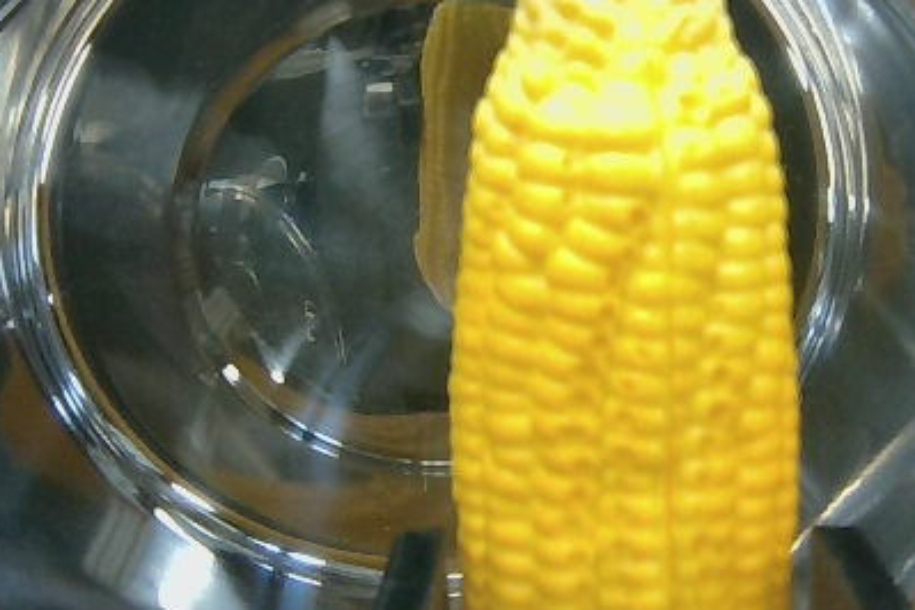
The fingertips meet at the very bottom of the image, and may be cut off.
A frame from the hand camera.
* **hand-frame displacement to the corn @ 624,352:** Left by 0.2 cm, up by 4.1 cm and back by 1.9 cm.
